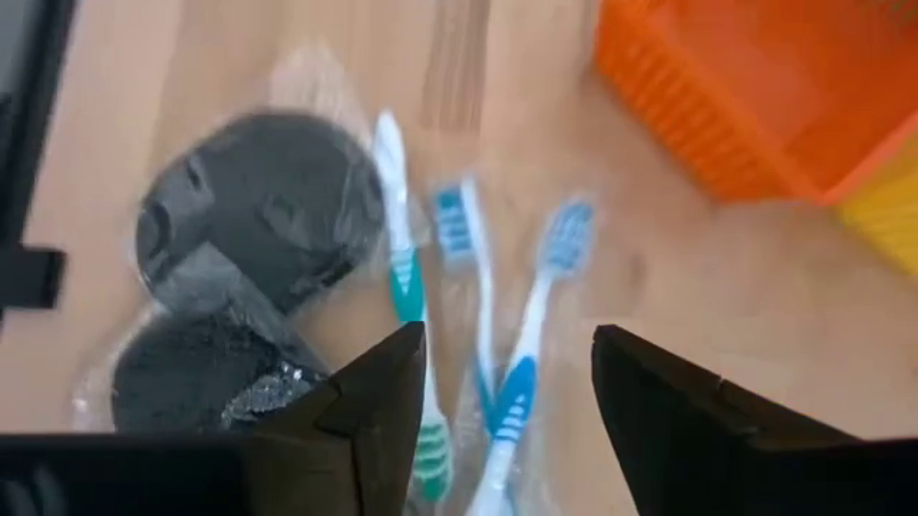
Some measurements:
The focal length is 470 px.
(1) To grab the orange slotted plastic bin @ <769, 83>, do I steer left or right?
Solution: right
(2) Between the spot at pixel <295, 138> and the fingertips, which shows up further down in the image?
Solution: the fingertips
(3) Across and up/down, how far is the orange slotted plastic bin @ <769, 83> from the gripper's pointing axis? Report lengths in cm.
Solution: right: 13.0 centimeters and up: 5.7 centimeters
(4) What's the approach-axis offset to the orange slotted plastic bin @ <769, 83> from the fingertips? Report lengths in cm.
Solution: roughly 12.9 centimeters
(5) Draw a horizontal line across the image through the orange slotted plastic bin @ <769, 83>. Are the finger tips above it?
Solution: no
